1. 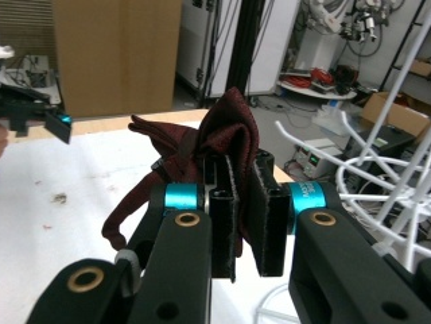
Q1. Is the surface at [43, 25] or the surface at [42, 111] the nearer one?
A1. the surface at [42, 111]

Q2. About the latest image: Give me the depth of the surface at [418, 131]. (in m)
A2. 2.23 meters

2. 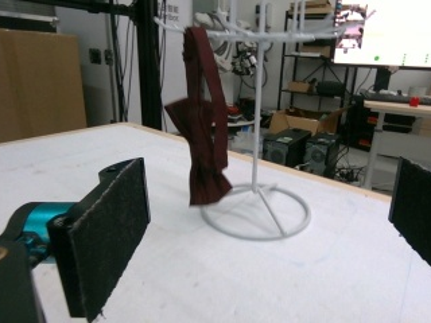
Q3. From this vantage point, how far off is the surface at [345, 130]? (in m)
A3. 2.86 meters

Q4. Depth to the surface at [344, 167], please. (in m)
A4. 2.30 meters

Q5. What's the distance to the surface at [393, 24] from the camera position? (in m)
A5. 1.44 meters

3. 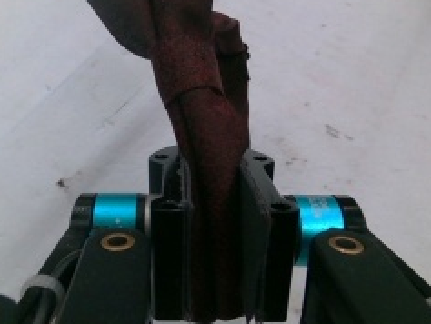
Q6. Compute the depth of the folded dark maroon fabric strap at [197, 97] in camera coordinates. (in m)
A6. 0.08 meters

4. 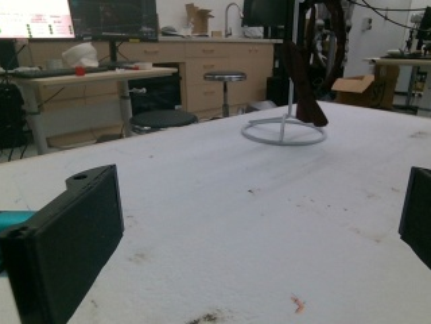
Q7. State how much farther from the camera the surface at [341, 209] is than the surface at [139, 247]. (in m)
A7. 0.04 meters

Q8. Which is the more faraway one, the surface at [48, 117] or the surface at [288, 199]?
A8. the surface at [48, 117]

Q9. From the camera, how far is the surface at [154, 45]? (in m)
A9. 2.57 meters

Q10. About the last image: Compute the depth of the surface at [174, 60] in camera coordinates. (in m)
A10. 2.73 meters

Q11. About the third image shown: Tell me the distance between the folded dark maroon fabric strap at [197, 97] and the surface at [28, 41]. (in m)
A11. 0.18 meters

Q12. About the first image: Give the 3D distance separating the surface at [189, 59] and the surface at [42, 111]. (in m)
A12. 2.25 meters

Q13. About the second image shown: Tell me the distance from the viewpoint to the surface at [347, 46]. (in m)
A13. 1.58 meters

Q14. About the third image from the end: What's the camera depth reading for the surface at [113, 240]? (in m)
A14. 0.08 meters

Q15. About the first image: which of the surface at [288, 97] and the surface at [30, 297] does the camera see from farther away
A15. the surface at [288, 97]

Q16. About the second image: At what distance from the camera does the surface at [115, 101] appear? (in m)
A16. 2.33 meters

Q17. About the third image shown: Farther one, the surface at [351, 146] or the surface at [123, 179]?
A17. the surface at [351, 146]

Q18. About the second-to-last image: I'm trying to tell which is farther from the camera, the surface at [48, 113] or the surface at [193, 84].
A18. the surface at [48, 113]

